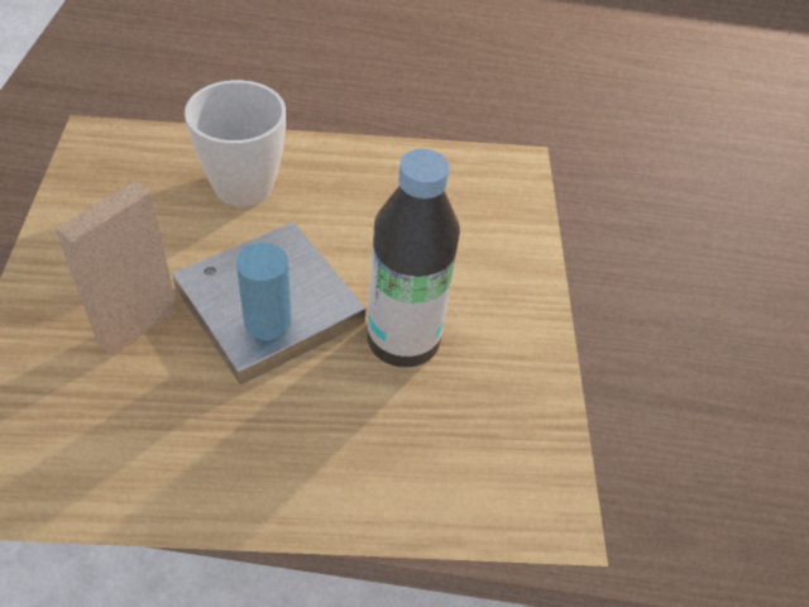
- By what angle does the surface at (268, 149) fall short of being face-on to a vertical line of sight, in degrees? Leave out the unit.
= 84
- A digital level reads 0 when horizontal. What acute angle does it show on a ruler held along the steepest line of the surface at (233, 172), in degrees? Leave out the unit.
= 81
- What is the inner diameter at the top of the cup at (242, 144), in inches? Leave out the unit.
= 2.9
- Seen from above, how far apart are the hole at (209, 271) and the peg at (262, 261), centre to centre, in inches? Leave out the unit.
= 2.6
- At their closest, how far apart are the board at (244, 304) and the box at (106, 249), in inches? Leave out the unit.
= 0.3
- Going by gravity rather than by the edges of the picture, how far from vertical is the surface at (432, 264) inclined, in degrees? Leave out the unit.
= 0
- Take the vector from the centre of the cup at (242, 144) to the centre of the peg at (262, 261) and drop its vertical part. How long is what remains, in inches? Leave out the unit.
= 6.5
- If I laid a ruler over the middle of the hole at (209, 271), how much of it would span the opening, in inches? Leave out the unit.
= 0.4
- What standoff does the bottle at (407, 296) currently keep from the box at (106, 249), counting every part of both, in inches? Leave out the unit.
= 5.8
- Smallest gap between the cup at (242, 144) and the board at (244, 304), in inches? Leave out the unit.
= 1.7
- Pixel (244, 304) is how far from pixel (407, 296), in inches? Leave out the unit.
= 4.6
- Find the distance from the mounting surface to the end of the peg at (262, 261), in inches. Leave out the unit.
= 2.6
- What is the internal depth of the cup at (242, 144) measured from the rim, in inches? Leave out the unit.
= 3.1
